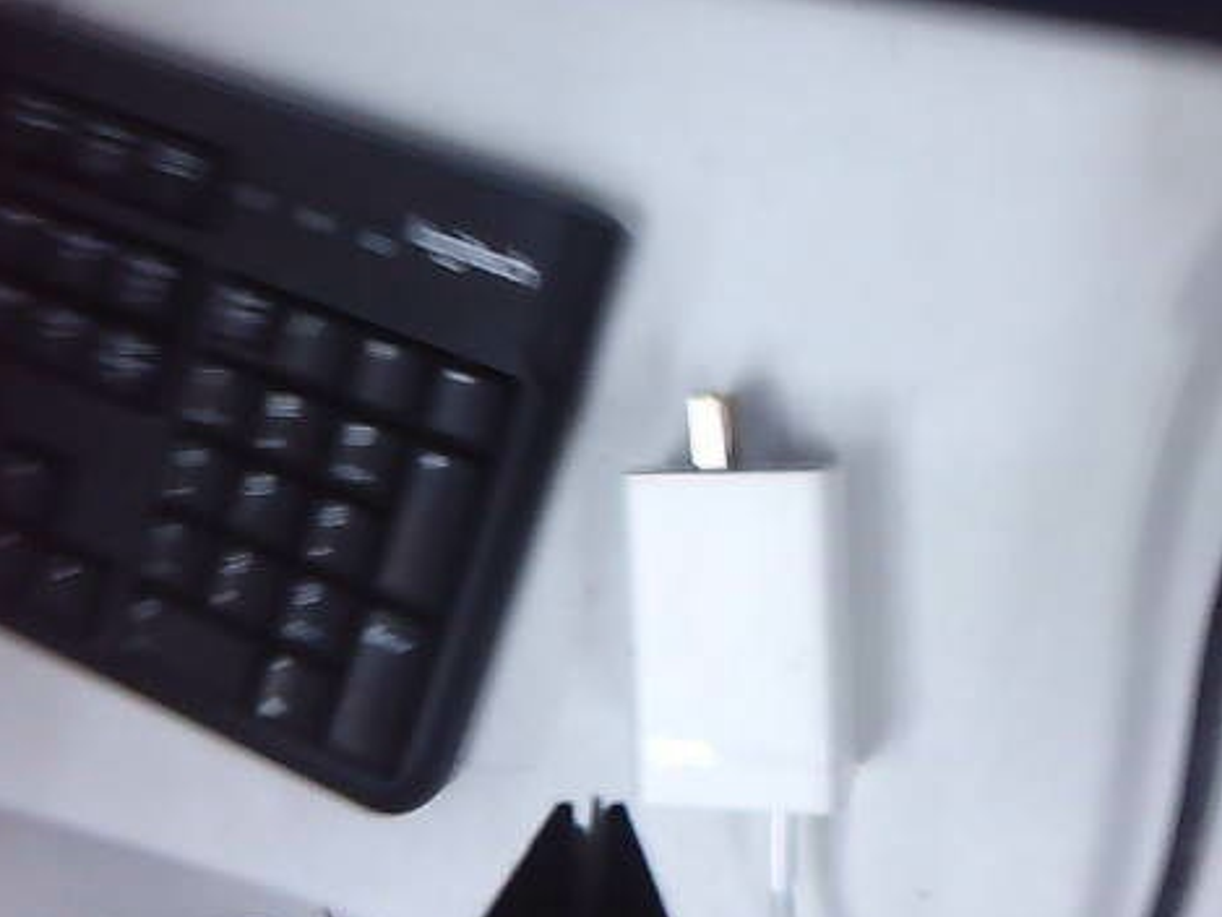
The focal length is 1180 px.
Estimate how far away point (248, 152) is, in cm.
26.7
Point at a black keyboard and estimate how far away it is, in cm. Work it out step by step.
Pixel: (217, 363)
Edge pixels: (54, 649), (245, 86)
Size in pixels = sqrt((245 - 54)^2 + (649 - 86)^2) = 595 px
Real size: about 14.2 cm
Depth = focal length * real size / size in pixels = 1180 * 14.2 / 595 = 28.2 cm
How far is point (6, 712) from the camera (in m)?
0.309
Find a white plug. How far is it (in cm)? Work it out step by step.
Pixel: (730, 545)
Edge pixels: (729, 404), (741, 807)
Size in pixels = sqrt((741 - 729)^2 + (807 - 404)^2) = 403 px
Real size: about 8.3 cm
Depth = focal length * real size / size in pixels = 1180 * 8.3 / 403 = 24.3 cm
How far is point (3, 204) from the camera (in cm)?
28.1
